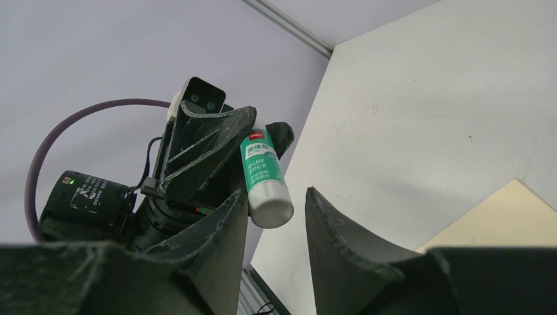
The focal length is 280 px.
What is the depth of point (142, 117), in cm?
69.7
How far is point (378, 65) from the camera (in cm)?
65.3
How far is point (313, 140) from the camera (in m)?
0.771
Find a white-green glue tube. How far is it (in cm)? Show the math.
Pixel: (271, 208)
Edges: (245, 180), (280, 169)
Size in the image = √((280 - 245)² + (180 - 169)²) = 37 px
True size ≈ 1.8 cm
Distance from the camera = focal length × true size / size in the image = 280 × 1.8 / 37 = 13.6 cm
